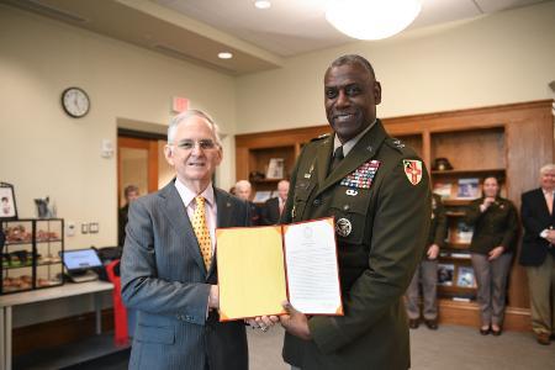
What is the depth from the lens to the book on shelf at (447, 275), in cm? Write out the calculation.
Edges: (446, 263), (446, 285)
True span across the line of sight ~ 26.7 cm
Apparent span = 285 - 263 = 22 px
Focal length ~ 450 px
Depth = focal length * true span / apparent span = 450 * 26.7 / 22 = 546.1 cm
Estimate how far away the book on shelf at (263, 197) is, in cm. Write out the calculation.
Edges: (253, 196), (271, 196)
True span across the line of sight ~ 27.3 cm
Apparent span = 271 - 253 = 18 px
Depth = focal length * true span / apparent span = 450 * 27.3 / 18 = 682.5 cm
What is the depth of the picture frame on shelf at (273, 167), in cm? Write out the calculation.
Edges: (275, 157), (275, 179)
True span across the line of sight ~ 32.3 cm
Apparent span = 179 - 157 = 22 px
Depth = focal length * true span / apparent span = 450 * 32.3 / 22 = 660.7 cm
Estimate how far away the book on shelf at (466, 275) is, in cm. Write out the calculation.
Edges: (465, 266), (465, 287)
True span across the line of sight ~ 25.1 cm
Apparent span = 287 - 266 = 21 px
Depth = focal length * true span / apparent span = 450 * 25.1 / 21 = 537.9 cm
